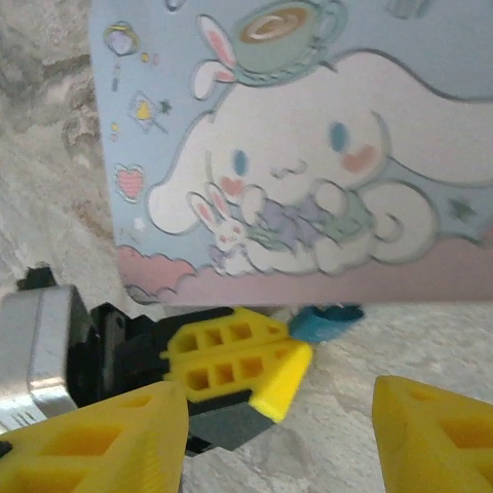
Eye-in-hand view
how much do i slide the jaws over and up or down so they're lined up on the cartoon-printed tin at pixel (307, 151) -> Needs 8 mm right and 47 mm up to point at the cartoon-printed tin.
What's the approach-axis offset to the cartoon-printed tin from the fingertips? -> 46 mm.
